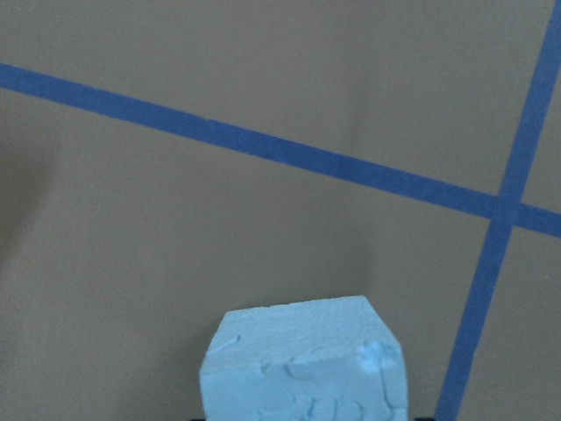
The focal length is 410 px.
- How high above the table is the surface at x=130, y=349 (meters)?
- about 0.000 meters
